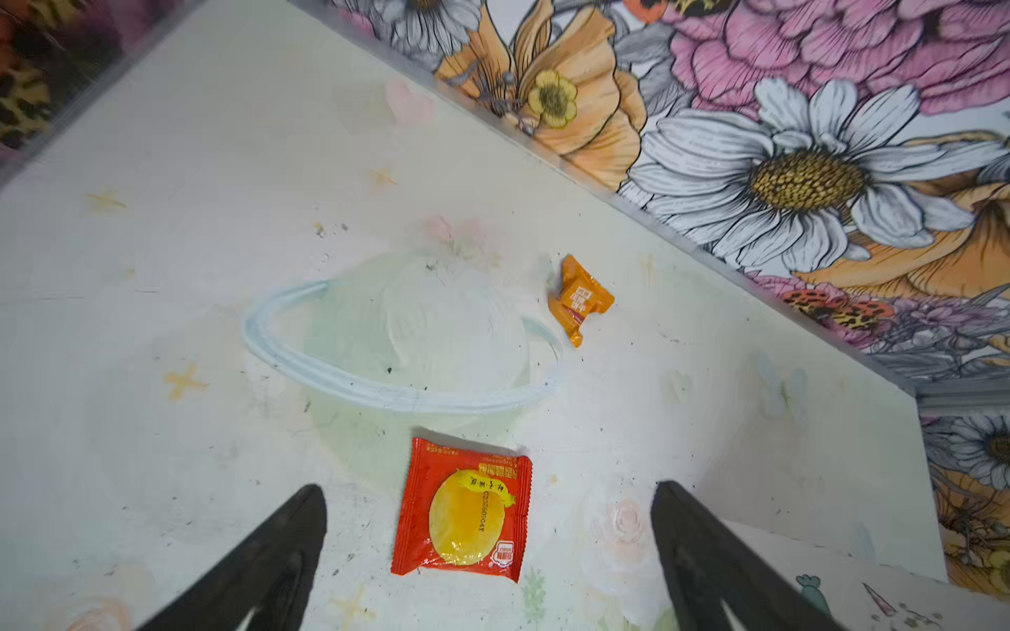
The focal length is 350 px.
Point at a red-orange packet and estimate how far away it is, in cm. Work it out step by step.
Position in the image: (464, 509)
Endpoints: (402, 505), (527, 526)
Apparent size = sqrt((527 - 402)^2 + (526 - 505)^2) = 127 px
True size ≈ 10.1 cm
Depth = focal length * true size / apparent size = 350 * 10.1 / 127 = 27.8 cm
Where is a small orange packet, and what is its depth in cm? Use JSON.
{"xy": [584, 298], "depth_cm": 36.4}
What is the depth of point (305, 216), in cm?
30.4
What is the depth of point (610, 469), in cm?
34.3
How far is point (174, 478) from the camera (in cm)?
22.7
